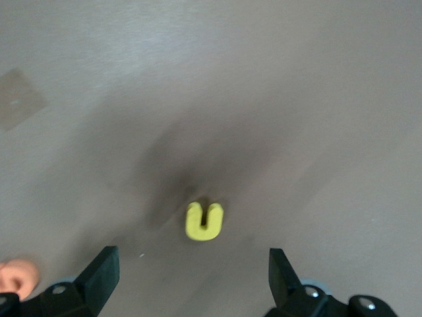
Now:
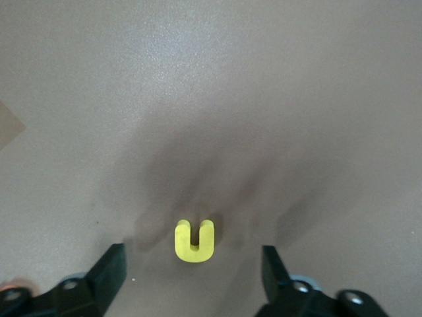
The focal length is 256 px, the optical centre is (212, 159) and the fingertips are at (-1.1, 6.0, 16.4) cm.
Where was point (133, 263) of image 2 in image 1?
[142, 240]
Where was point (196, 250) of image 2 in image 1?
[204, 230]
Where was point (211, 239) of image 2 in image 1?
[219, 220]
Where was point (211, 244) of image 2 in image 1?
[218, 224]
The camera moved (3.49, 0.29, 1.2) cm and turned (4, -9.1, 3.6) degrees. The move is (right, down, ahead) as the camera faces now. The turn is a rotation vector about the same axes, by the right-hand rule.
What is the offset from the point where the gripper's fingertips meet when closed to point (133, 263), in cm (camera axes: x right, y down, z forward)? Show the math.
Match in image 1: (142, 240)
Lens distortion: small
Without the rotation = (142, 240) rotated by (-4, 9.1, -3.6) degrees = (189, 260)
Parallax in x = 189 − 133 = 56 px
Pixels from centre = 189 − 212 = -23 px
Depth = (focal length × move right − pixels from centre × move ahead) ÷ parallax = (256 × 3.49 − (-23) × 1.2) ÷ 56 = (893.44 − (-27.6)) ÷ 56 = 921.04 ÷ 56 = 16.4 cm
Right of the camera = (x − centre x) × depth ÷ focal length = (133 − 212) × 16.4 ÷ 256 = -5.1 cm
Down from the camera = (y − centre y) × depth ÷ focal length = (263 − 159) × 16.4 ÷ 256 = 6.7 cm
From the fingertips = (right, down, depth) − fingertips = (-5.1, 6.7, 16.4) − (-1.1, 6.0, 16.4) = (-4.0, 0.7, 0.0) cm
Between the fingers? maybe
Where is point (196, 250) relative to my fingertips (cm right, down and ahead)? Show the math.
Match in image 1: (204, 230)
Lens distortion: small
Without the rotation = (204, 230) rotated by (-4, 9.1, -3.6) degrees = (250, 250)
Parallax in x = 250 − 196 = 54 px
Pixels from centre = 250 − 212 = 38 px
Depth = (focal length × move right − pixels from centre × move ahead) ÷ parallax = (256 × 3.49 − 38 × 1.2) ÷ 54 = (893.44 − 45.6) ÷ 54 = 847.84 ÷ 54 = 15.7 cm
Right of the camera = (x − centre x) × depth ÷ focal length = (196 − 212) × 15.7 ÷ 256 = -1.0 cm
Down from the camera = (y − centre y) × depth ÷ focal length = (250 − 159) × 15.7 ÷ 256 = 5.6 cm
From the fingertips = (right, down, depth) − fingertips = (-1.0, 5.6, 15.7) − (-1.1, 6.0, 16.4) = (0.1, -0.4, -0.7) cm
Between the fingers? yes
